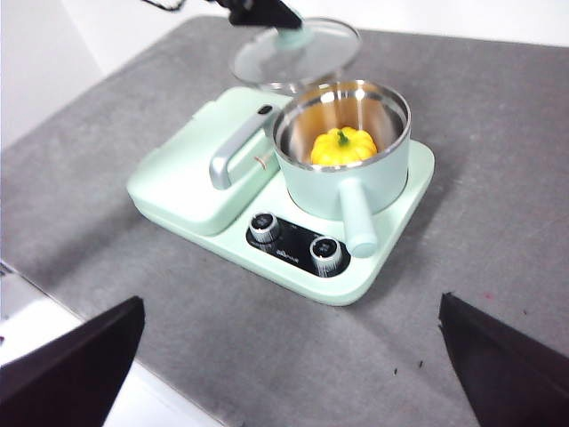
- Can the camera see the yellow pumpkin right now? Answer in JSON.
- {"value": true}
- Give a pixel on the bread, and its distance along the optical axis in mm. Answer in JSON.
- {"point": null, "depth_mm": null}
